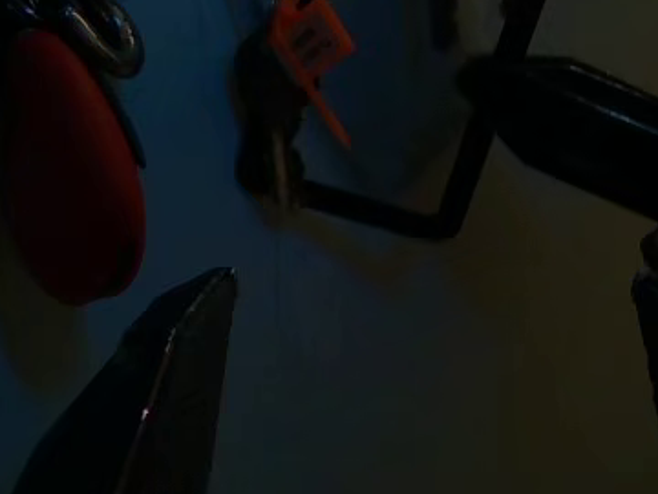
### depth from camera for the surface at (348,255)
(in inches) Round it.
9 in.

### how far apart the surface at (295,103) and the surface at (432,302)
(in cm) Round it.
roughly 10 cm

